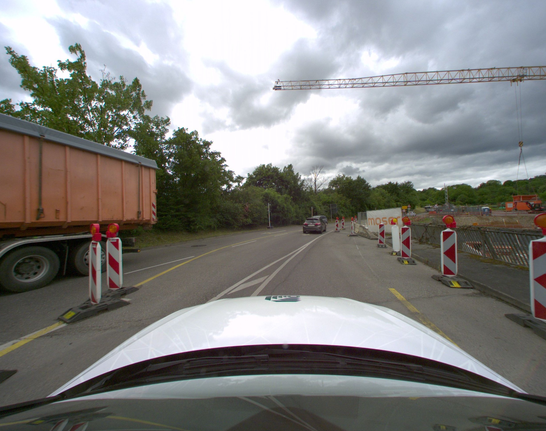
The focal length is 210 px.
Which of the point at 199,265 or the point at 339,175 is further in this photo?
the point at 339,175

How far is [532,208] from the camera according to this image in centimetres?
5252

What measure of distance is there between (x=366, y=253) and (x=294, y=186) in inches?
1109

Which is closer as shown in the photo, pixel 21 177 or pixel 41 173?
pixel 21 177

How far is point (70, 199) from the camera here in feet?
19.1

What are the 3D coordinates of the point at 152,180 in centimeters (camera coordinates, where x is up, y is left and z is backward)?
(131, 460, -829)

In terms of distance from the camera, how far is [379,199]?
62.2m

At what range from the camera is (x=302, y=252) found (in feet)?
30.3

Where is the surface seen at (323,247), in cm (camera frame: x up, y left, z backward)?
(-166, -267, -1099)

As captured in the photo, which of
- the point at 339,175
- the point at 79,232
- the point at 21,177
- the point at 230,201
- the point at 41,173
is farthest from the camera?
the point at 339,175

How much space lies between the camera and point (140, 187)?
25.6ft

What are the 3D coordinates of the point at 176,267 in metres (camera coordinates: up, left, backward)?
(-1.62, 3.03, -6.83)

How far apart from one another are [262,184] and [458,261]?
103ft

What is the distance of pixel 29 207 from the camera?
5.06 metres

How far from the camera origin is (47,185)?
5.38 metres

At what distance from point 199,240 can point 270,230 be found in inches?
425

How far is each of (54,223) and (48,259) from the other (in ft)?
2.90

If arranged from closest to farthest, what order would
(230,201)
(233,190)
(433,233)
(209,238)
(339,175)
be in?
(433,233)
(209,238)
(230,201)
(233,190)
(339,175)

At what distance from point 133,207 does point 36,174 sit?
2.53 m

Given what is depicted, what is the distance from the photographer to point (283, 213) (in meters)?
28.8

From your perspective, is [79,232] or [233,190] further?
[233,190]

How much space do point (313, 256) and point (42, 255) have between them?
7707mm

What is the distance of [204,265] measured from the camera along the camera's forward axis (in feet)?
23.1
